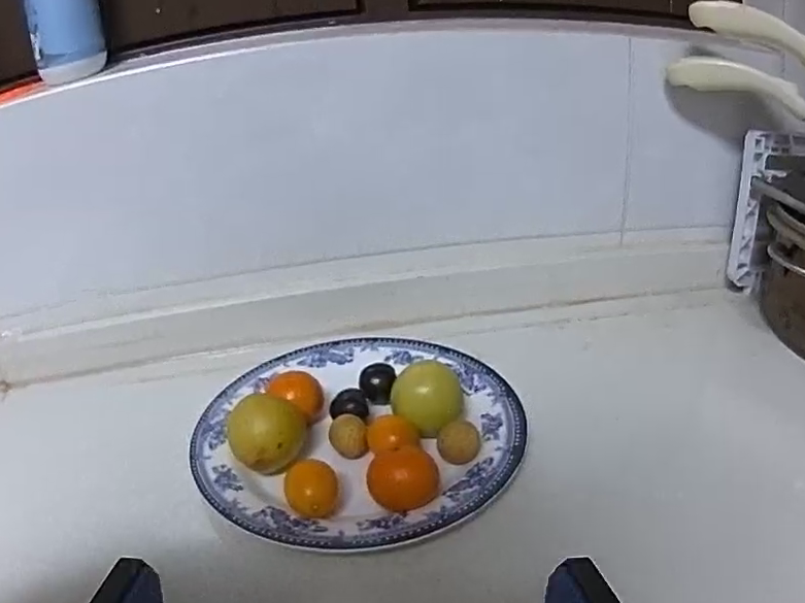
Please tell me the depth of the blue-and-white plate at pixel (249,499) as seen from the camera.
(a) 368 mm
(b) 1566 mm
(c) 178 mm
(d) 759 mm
a
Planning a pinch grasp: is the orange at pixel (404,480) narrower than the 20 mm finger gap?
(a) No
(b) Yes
a
